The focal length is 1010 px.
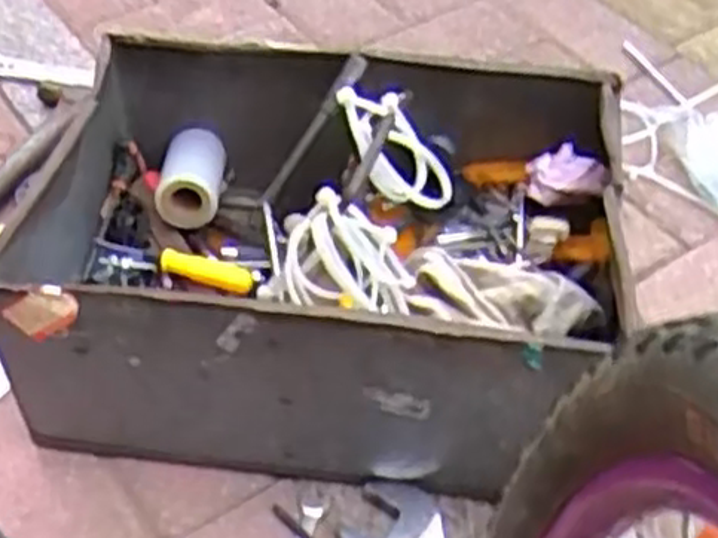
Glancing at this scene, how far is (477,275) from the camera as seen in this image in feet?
2.292

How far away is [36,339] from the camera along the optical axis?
2.089 feet

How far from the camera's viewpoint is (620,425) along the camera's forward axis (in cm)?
36.4

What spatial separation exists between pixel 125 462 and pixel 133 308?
0.163 metres

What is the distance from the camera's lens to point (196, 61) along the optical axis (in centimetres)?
79.4

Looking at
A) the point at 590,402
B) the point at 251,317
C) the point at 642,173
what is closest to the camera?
the point at 590,402

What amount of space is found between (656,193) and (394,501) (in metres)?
0.378

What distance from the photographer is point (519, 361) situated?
585 mm

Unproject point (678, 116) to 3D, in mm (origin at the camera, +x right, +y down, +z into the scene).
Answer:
(298, -142, 948)

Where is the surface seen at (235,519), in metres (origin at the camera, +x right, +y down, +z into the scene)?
(-0.084, 0.171, 0.693)

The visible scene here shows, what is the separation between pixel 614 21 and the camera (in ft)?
3.477

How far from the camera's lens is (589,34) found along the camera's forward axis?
3.463 feet

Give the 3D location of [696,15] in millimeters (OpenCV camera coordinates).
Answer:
(352, -264, 1060)

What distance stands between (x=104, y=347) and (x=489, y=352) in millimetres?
241

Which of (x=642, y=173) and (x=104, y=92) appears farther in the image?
(x=642, y=173)

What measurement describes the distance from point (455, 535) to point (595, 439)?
0.332 m

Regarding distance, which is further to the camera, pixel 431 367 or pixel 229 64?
pixel 229 64

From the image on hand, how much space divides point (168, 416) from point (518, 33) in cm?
59.9

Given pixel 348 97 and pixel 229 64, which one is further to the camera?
pixel 229 64

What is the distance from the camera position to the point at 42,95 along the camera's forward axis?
1.004 m

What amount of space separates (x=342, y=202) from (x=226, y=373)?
132 mm

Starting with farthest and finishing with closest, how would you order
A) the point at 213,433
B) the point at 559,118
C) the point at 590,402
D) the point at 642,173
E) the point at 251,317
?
1. the point at 642,173
2. the point at 559,118
3. the point at 213,433
4. the point at 251,317
5. the point at 590,402

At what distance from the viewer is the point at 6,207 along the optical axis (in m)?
0.886
